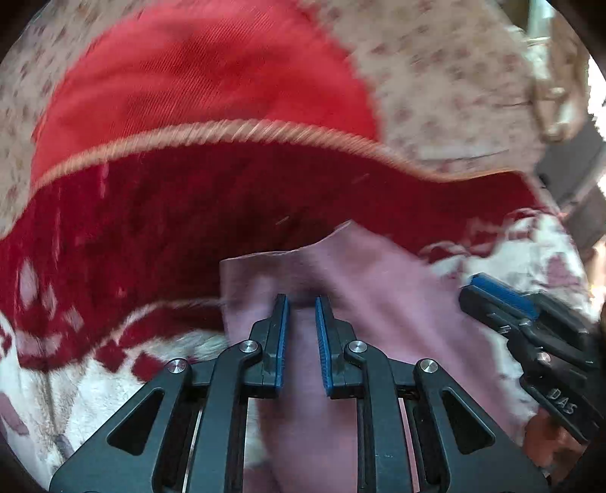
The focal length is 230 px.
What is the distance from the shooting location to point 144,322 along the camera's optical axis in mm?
106

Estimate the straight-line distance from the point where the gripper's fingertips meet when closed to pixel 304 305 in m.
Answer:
0.006

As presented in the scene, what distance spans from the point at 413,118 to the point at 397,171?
14.8cm

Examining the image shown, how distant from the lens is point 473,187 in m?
0.321

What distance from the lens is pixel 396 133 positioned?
0.271m

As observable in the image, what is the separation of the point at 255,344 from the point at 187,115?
0.464ft

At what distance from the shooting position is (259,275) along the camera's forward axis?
0.131 metres

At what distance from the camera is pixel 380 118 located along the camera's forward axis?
0.258m

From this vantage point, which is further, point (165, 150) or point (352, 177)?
point (352, 177)

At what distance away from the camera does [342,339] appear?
0.297 feet

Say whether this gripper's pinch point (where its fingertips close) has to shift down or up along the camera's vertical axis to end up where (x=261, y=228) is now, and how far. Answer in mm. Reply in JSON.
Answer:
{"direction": "up", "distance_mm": 47}

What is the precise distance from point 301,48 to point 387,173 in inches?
5.23

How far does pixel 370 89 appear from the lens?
0.793 ft

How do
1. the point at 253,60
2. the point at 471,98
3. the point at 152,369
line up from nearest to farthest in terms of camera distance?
the point at 152,369 < the point at 253,60 < the point at 471,98

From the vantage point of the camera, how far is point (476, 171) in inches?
12.77

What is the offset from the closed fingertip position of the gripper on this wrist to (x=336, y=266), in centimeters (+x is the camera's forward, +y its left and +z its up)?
(1.9, -2.4, 2.3)

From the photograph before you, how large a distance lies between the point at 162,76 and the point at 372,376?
0.209 metres

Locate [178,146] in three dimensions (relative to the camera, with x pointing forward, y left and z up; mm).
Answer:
(113, 71, 60)

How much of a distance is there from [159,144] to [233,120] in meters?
0.050

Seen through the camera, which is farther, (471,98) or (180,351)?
(471,98)

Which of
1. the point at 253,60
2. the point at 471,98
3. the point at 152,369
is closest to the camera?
the point at 152,369

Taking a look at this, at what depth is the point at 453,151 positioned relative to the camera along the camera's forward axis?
30.1cm

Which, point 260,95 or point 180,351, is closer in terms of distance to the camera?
point 180,351

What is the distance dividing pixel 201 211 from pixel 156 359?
89mm

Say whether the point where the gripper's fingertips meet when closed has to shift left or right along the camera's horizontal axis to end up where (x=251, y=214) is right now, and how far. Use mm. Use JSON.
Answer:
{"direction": "left", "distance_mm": 27}

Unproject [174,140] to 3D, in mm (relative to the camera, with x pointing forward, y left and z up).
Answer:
(113, 74, 64)

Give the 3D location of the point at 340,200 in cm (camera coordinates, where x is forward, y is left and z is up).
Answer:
(15.7, -2.8, 3.3)
